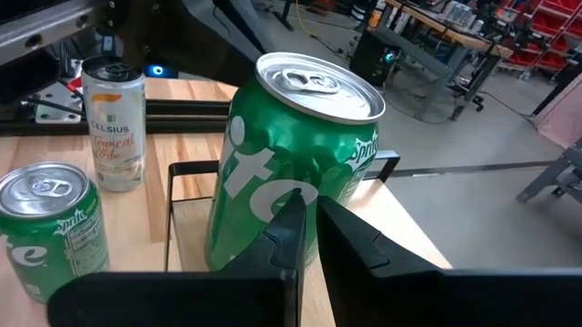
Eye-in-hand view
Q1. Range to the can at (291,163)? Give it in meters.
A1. 0.12 m

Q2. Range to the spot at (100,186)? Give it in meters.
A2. 0.37 m

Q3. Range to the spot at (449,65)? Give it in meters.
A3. 2.74 m

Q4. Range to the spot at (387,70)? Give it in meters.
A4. 3.23 m

